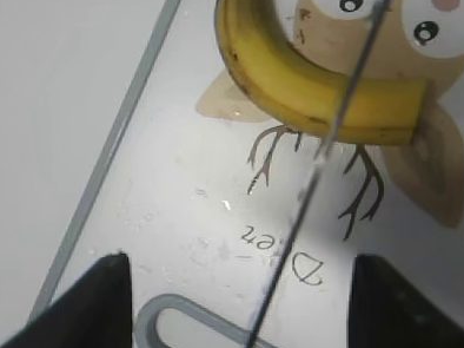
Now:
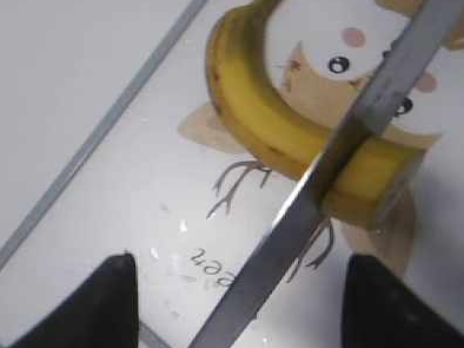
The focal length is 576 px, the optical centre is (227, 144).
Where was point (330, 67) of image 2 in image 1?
[342, 7]
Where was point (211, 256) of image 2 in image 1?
[261, 231]
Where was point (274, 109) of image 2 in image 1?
[295, 69]
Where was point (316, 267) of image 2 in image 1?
[371, 217]
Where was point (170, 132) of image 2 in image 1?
[189, 114]
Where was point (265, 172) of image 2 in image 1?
[297, 134]
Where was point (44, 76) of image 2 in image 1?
[45, 83]
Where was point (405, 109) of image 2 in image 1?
[432, 33]
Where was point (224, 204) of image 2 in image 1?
[262, 176]
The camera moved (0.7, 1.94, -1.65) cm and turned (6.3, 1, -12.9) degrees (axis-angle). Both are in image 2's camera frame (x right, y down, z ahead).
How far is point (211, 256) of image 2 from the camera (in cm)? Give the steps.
In image 1: (261, 231)
Lens distortion: small
With the camera's turn undone = (261, 231) rotated by (-6.3, -1, 12.9) degrees = (224, 301)
Shift in y = 301 - 256 = 45 px
Pixels from centre = 301 - 144 = 157 px
Depth = (focal length * move down - pixels from centre * move ahead) / shift = (576 * 1.94 - 157 * (-1.65)) / 45 = (1117.44 - (-259.05)) / 45 = 1376.49 / 45 = 30.6 cm
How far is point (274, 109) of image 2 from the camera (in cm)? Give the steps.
In image 1: (295, 69)
Lens distortion: small
With the camera's turn undone = (295, 69) rotated by (-6.3, -1, 12.9) degrees = (292, 148)
Shift in y = 148 - 109 = 39 px
Pixels from centre = 148 - 144 = 4 px
Depth = (focal length * move down - pixels from centre * move ahead) / shift = (576 * 1.94 - 4 * (-1.65)) / 39 = (1117.44 - (-6.6)) / 39 = 1124.04 / 39 = 28.8 cm
